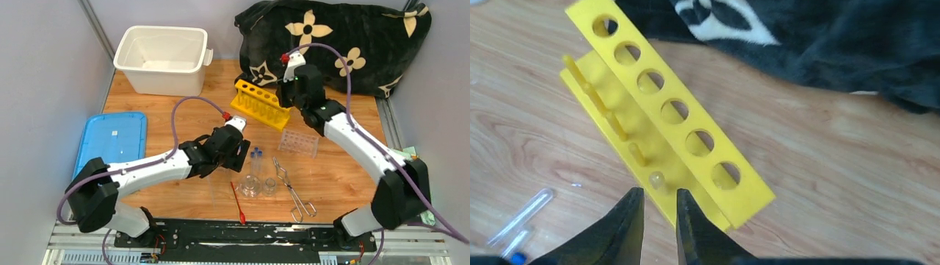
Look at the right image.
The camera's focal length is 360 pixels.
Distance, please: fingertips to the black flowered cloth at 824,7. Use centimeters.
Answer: 19.2
